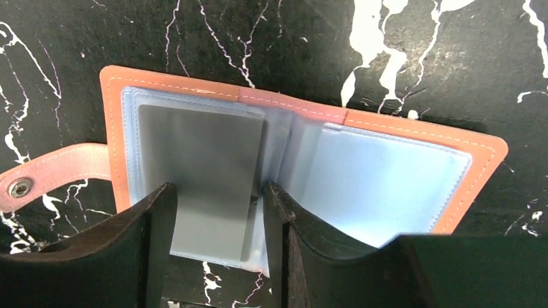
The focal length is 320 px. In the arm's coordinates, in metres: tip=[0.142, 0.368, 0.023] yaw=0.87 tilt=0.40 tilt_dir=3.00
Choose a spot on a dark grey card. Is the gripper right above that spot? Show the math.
Dark grey card: at (200, 145)
Going straight down, the gripper lands at: (219, 186)
Offset right in the picture: about -0.009 m
Offset up in the picture: about 0.021 m
Picture right, in the arm's axes = (cos(yaw), sin(yaw)) = (cos(0.87), sin(0.87)) = (0.645, 0.764)
Picture up, in the arm's axes = (-sin(yaw), cos(yaw)) = (-0.764, 0.645)
Move = offset right * picture right + offset up * picture up = -0.009 * (0.645, 0.764) + 0.021 * (-0.764, 0.645) = (-0.022, 0.007) m
Goal = tip + move = (0.142, 0.368) + (-0.022, 0.007) = (0.120, 0.375) m
Length of the move = sqrt((-0.022)^2 + 0.007^2) = 0.023 m
Lined up (within 0.02 m)? 0.023 >= 0.02, so no
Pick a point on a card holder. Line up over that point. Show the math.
Card holder: at (375, 181)
Going straight down, the gripper lands at: (219, 186)
Offset right in the picture: about 0.068 m
Offset up in the picture: about 0.010 m
Picture right, in the arm's axes = (cos(yaw), sin(yaw)) = (cos(0.87), sin(0.87)) = (0.645, 0.764)
Picture up, in the arm's axes = (-sin(yaw), cos(yaw)) = (-0.764, 0.645)
Move = offset right * picture right + offset up * picture up = 0.068 * (0.645, 0.764) + 0.010 * (-0.764, 0.645) = (0.036, 0.058) m
Goal = tip + move = (0.142, 0.368) + (0.036, 0.058) = (0.178, 0.426) m
Length of the move = sqrt(0.036^2 + 0.058^2) = 0.068 m
Lined up to begin with (within 0.02 m)? 0.068 >= 0.02, so no
